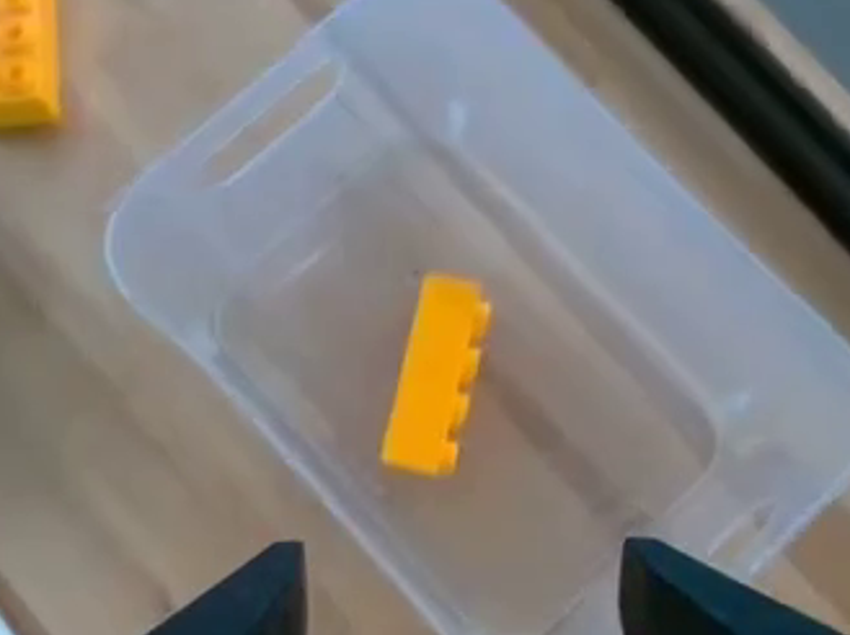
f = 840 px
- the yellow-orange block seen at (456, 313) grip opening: 2.5 cm
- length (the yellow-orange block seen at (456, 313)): 6.6 cm
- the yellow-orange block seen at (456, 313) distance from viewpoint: 28.1 cm
